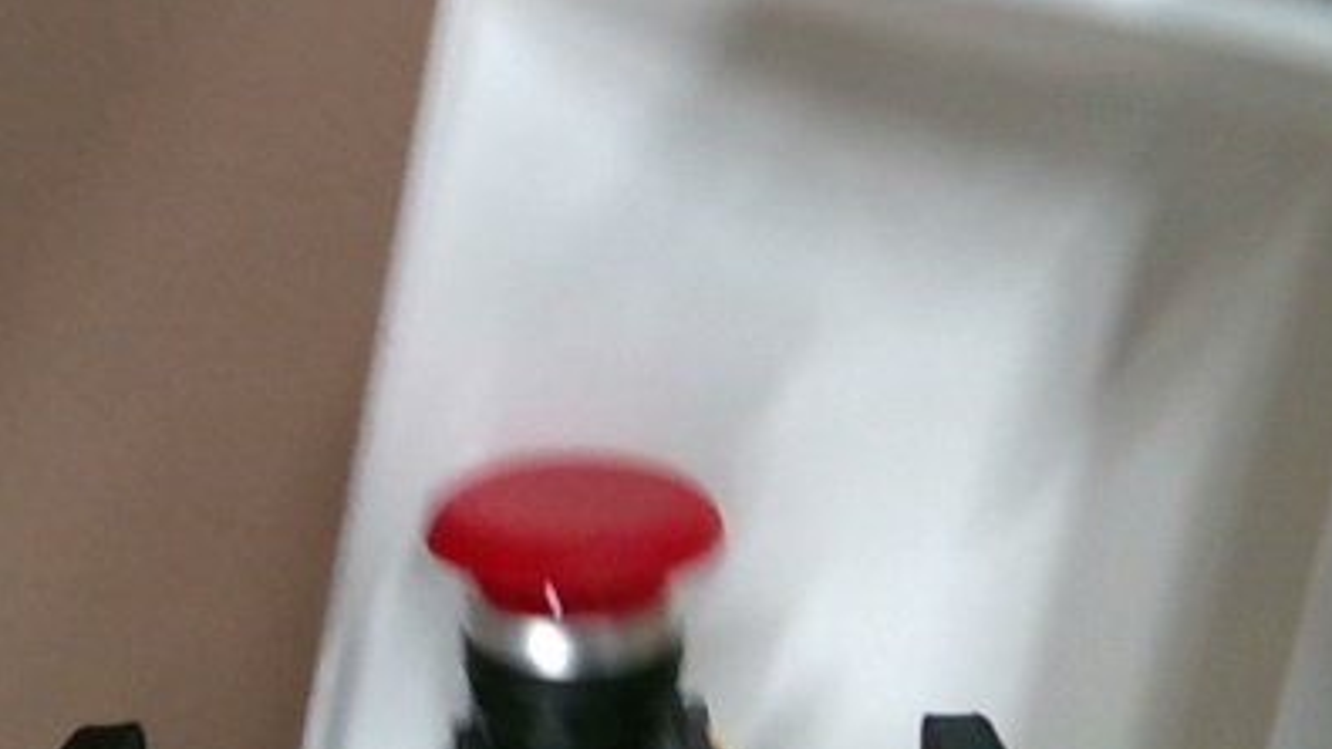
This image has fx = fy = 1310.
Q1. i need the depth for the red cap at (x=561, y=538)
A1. 0.171 m

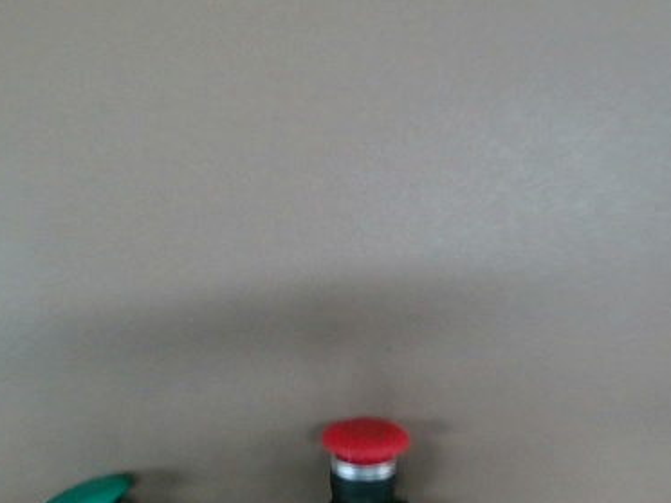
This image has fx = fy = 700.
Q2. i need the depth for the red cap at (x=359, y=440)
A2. 0.305 m

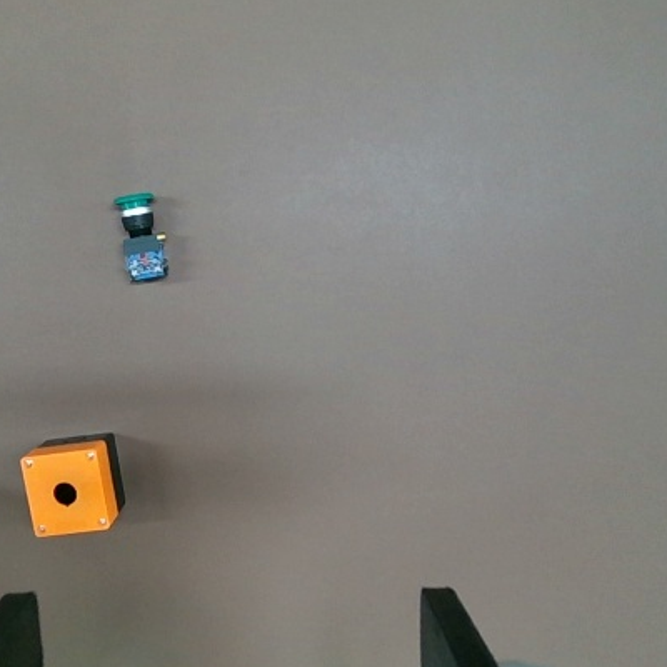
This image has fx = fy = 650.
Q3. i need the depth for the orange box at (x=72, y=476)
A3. 0.587 m

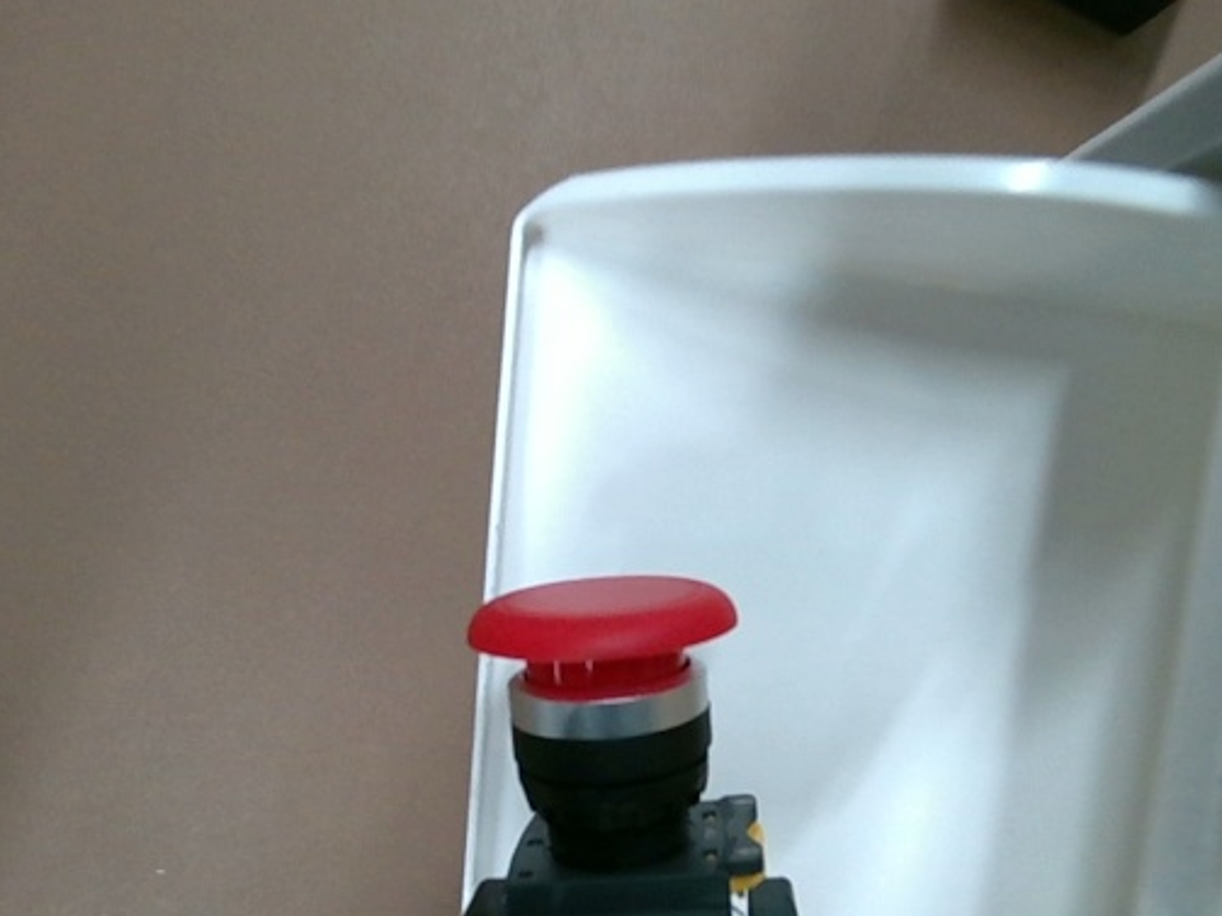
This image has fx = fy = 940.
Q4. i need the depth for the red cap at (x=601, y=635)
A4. 0.130 m

